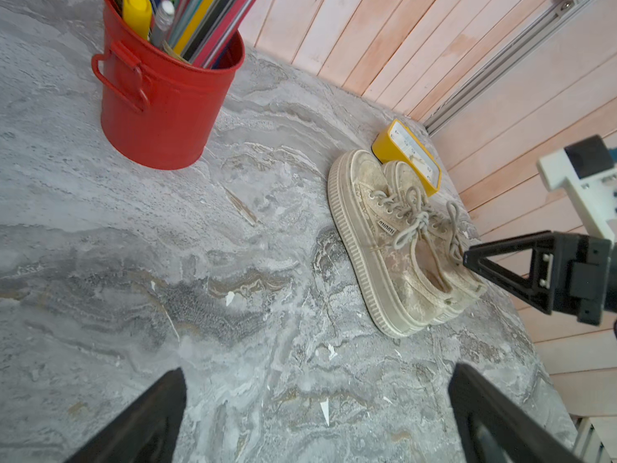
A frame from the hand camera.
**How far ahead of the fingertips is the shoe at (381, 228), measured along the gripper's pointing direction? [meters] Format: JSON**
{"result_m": 0.249}

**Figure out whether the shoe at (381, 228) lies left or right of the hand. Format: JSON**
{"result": "right"}

